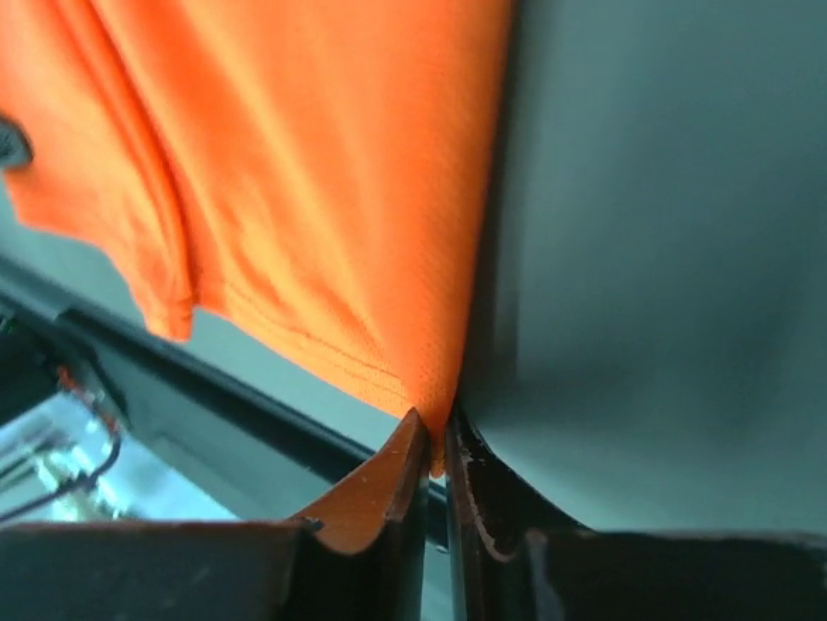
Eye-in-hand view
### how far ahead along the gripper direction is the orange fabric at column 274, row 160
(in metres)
0.039

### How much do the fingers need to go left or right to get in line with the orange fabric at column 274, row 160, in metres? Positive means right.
-0.039

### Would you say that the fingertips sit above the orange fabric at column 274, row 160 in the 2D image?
no

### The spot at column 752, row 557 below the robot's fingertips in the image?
yes

